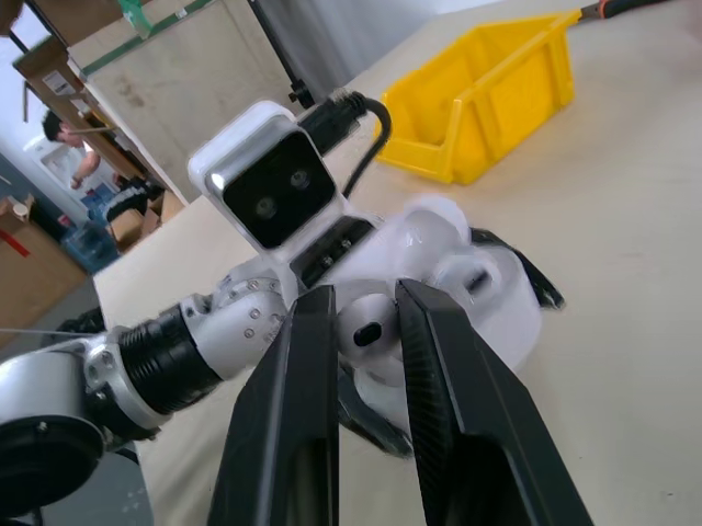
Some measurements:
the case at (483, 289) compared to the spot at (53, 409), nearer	the case at (483, 289)
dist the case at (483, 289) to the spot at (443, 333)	56 mm
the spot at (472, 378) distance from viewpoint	65 mm
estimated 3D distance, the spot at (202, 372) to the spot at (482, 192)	291 mm
